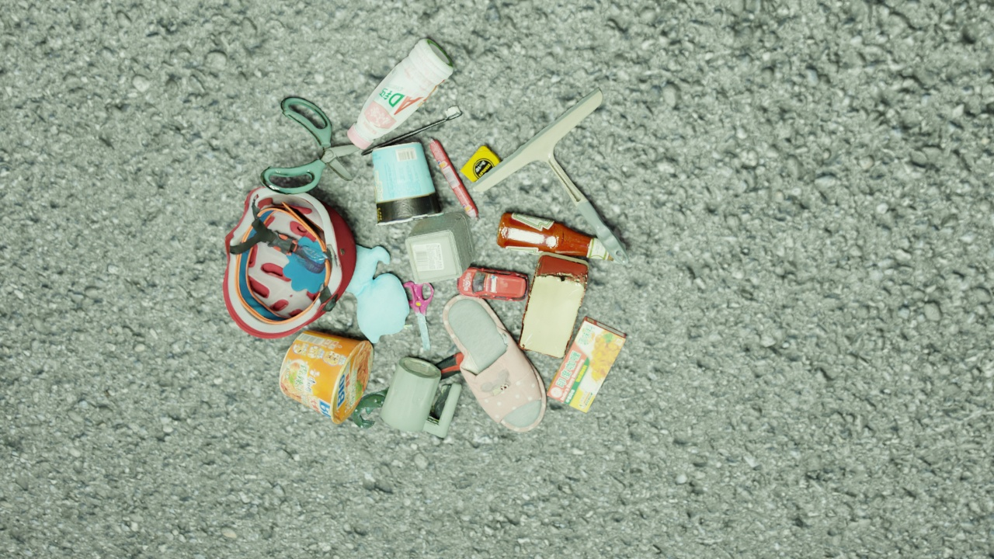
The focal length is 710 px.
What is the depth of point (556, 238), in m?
1.118
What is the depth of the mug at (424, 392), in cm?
123.5
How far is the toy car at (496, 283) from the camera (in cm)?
118.2
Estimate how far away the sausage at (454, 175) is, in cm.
115.8
